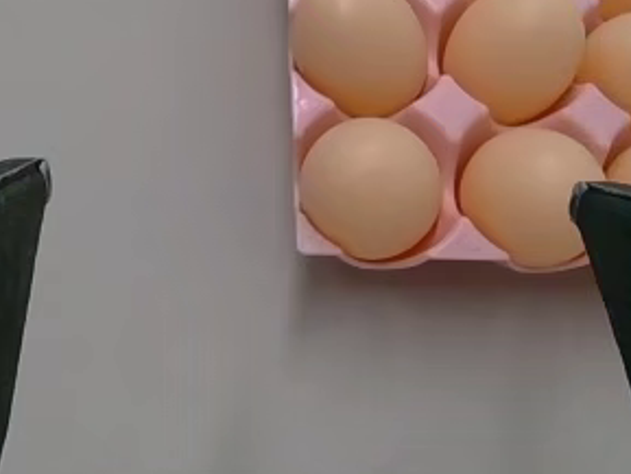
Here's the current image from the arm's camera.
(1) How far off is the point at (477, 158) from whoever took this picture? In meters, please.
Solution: 0.249 meters
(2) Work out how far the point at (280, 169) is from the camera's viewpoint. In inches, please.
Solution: 10.8 inches
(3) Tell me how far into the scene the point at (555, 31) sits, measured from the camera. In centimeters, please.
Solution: 25.8 centimeters
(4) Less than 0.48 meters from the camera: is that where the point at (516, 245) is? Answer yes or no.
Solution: yes
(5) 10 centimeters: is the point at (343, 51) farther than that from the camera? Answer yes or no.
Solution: yes
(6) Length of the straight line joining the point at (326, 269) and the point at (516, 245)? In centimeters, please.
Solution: 5.5 centimeters
